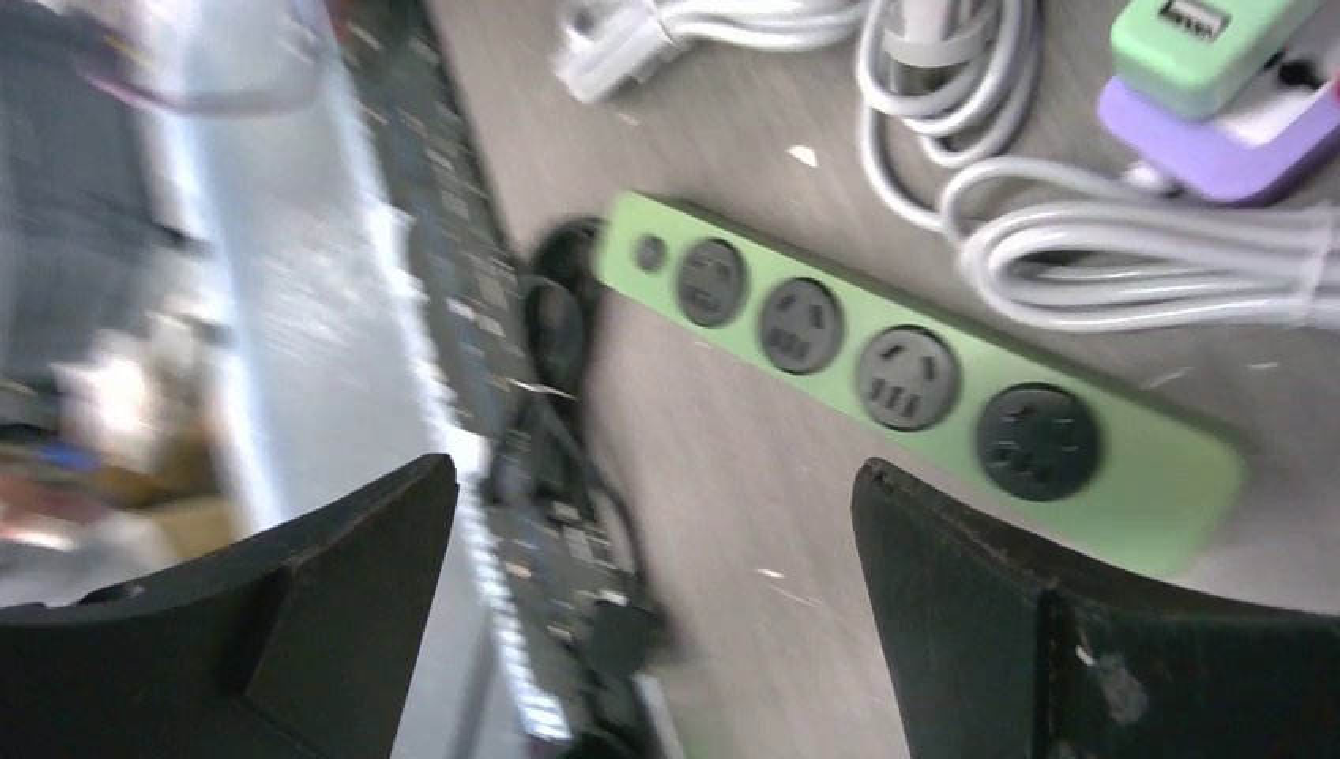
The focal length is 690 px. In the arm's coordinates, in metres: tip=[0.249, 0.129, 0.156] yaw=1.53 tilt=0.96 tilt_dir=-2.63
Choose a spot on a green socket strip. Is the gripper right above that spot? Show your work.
Green socket strip: pixel (1119, 473)
Where the gripper would land: (856, 410)
Offset right in the picture ~ 0.082 m
Offset up in the picture ~ -0.011 m
Picture right, in the arm's axes = (cos(yaw), sin(yaw)) = (cos(1.53), sin(1.53)) = (0.041, 0.999)
Picture up, in the arm's axes = (-sin(yaw), cos(yaw)) = (-0.999, 0.041)
Move = offset right * picture right + offset up * picture up = 0.082 * (0.041, 0.999) + (-0.011) * (-0.999, 0.041) = (0.014, 0.081) m
New position = tip + move = (0.249, 0.129) + (0.014, 0.081) = (0.263, 0.210) m
Length of the move = sqrt(0.014**2 + 0.081**2) = 0.082 m
Lined up (within 0.02 m)? 0.082 >= 0.02, so no
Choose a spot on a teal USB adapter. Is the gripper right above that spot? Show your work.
Teal USB adapter: pixel (1193, 46)
Where the gripper would land: (856, 410)
Offset right in the picture ~ 0.091 m
Offset up in the picture ~ 0.090 m
Picture right, in the arm's axes = (cos(yaw), sin(yaw)) = (cos(1.53), sin(1.53)) = (0.041, 0.999)
Picture up, in the arm's axes = (-sin(yaw), cos(yaw)) = (-0.999, 0.041)
Move = offset right * picture right + offset up * picture up = 0.091 * (0.041, 0.999) + 0.090 * (-0.999, 0.041) = (-0.086, 0.095) m
New position = tip + move = (0.249, 0.129) + (-0.086, 0.095) = (0.163, 0.224) m
Length of the move = sqrt((-0.086)**2 + 0.095**2) = 0.128 m
Lined up (within 0.02 m)? 0.128 >= 0.02, so no
